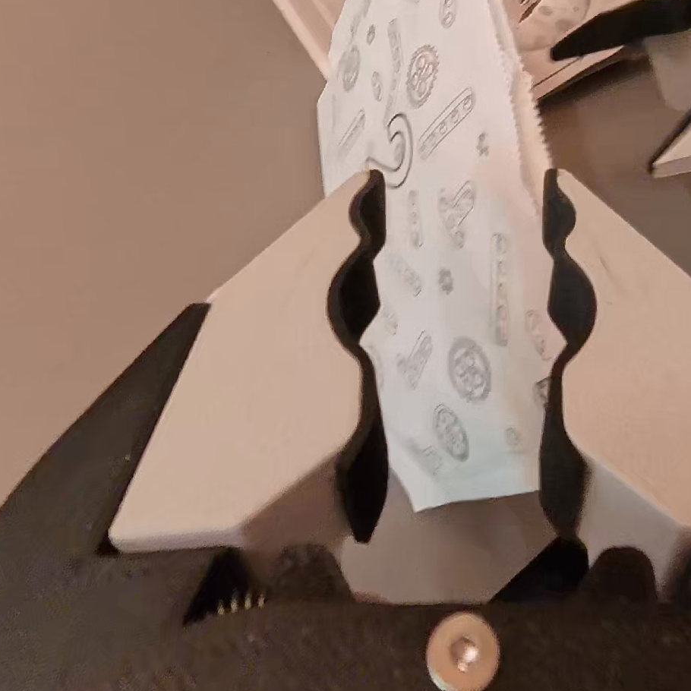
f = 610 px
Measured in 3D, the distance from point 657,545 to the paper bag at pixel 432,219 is 5 in.
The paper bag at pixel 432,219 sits 7 in from the camera.
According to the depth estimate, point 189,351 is 4 in from the camera.
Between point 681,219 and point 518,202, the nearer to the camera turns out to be point 518,202.
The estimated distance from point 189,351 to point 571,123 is 11 in.
